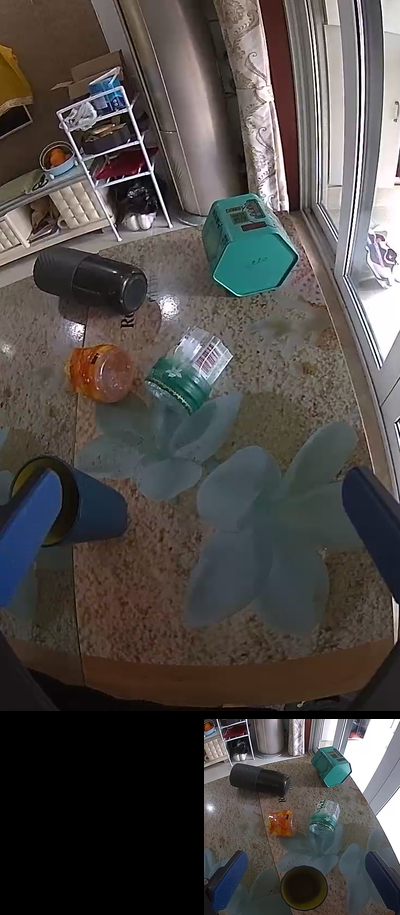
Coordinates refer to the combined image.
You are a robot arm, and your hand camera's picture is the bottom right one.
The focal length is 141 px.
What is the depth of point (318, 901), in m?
0.202
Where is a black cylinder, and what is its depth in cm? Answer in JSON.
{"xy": [259, 780], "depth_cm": 36.6}
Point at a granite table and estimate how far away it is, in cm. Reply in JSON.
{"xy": [224, 824], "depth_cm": 35.8}
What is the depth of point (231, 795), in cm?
41.1
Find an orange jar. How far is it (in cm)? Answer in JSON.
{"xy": [281, 825], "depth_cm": 31.1}
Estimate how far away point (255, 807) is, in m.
0.395
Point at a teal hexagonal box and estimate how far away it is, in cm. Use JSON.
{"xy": [331, 766], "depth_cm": 37.7}
